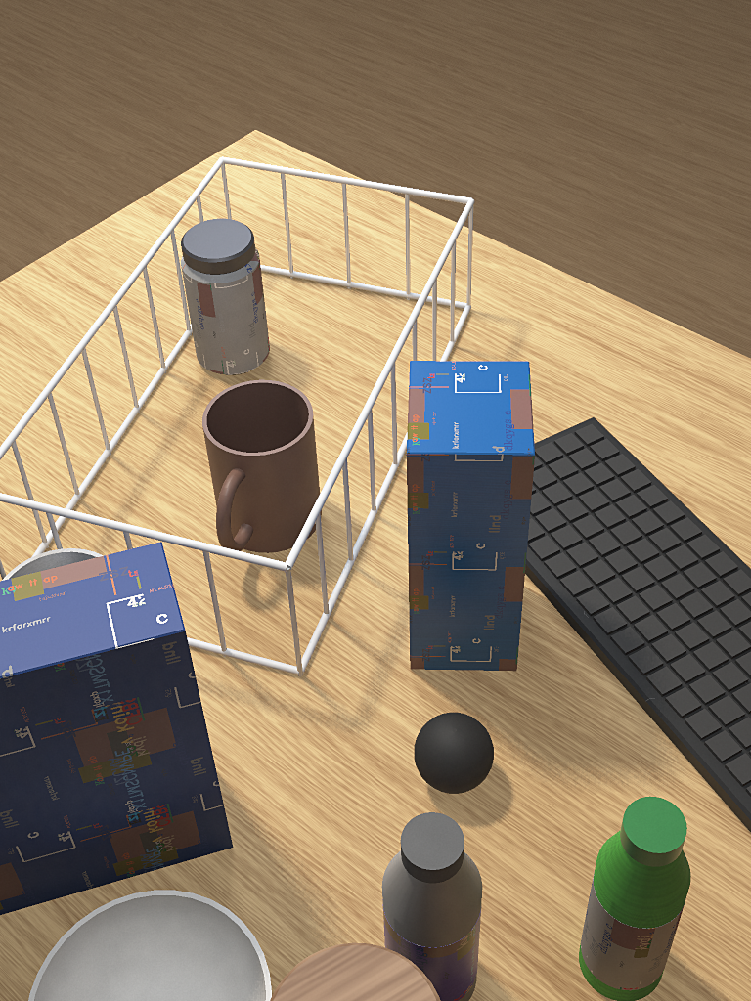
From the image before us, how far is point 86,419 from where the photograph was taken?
1.043m

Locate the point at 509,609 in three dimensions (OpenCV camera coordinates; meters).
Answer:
(0.084, 0.068, 0.815)

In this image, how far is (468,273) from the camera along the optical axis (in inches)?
43.10

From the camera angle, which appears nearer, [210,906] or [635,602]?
[210,906]

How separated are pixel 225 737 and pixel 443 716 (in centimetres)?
14.6

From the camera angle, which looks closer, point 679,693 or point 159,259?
point 679,693

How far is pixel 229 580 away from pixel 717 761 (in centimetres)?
35.3

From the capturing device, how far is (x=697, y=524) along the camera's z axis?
92.8 cm

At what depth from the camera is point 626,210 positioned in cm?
266.8

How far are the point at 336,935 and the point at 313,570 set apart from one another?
10.76 inches

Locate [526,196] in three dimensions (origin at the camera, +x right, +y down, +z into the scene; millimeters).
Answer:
(314, -632, 2712)

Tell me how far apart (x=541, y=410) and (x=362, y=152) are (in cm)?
194.3

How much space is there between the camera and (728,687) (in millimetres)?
828

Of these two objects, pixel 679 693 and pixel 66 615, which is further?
pixel 679 693

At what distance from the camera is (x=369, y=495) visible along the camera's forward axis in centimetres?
97.7

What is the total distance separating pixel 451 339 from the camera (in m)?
1.086

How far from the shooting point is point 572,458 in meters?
0.973
